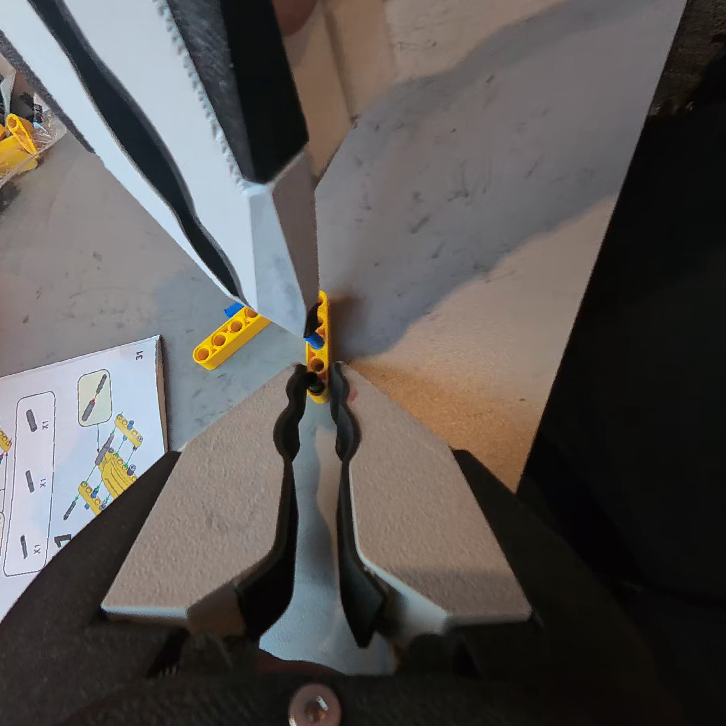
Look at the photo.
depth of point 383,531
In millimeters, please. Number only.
75

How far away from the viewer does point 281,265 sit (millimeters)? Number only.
99

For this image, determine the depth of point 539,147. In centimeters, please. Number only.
17.3

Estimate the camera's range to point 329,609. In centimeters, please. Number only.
12.8

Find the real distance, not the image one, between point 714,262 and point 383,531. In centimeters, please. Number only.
24.1

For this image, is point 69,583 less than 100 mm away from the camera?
yes

